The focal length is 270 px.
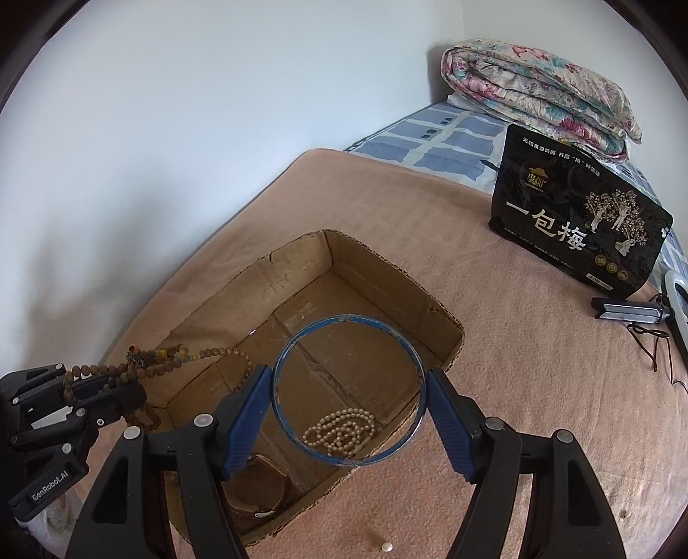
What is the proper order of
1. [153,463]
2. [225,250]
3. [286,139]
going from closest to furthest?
[153,463]
[225,250]
[286,139]

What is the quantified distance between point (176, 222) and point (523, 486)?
50.9 cm

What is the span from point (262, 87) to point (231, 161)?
0.448 ft

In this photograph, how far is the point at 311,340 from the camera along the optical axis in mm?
240

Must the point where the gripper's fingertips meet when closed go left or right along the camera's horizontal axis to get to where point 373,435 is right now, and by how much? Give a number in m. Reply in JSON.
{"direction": "right", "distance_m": 0.020}

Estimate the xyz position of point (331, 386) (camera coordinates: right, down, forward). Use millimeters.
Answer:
(-12, 74, 215)

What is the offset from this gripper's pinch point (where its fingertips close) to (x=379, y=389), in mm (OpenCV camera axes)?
(26, 38, 79)

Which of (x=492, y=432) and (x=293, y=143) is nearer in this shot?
(x=492, y=432)

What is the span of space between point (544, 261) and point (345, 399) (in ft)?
0.970

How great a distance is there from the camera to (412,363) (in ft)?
0.713

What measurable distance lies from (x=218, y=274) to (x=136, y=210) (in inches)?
6.00

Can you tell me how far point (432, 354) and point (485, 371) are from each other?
0.177 feet

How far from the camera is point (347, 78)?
0.417 metres

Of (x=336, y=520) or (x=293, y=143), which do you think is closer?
(x=336, y=520)

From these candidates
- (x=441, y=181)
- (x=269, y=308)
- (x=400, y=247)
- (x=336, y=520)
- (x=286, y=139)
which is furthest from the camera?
(x=286, y=139)

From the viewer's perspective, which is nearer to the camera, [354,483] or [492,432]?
[492,432]

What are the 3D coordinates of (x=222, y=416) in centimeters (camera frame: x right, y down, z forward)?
(-4.3, 4.0, 7.8)

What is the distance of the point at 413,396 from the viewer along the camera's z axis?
200 millimetres

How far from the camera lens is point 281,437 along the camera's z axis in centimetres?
19.5

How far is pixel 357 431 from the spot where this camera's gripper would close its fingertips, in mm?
90

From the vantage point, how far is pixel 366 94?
48.8 cm

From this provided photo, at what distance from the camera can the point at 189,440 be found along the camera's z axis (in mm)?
63

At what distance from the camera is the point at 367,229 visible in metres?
0.326

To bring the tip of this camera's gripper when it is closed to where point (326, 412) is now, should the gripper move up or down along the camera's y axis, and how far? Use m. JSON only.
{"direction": "down", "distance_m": 0.056}

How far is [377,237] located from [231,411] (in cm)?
27.4

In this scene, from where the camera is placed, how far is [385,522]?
148 millimetres

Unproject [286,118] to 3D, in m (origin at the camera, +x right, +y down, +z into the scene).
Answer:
(-0.104, -0.315, 0.376)
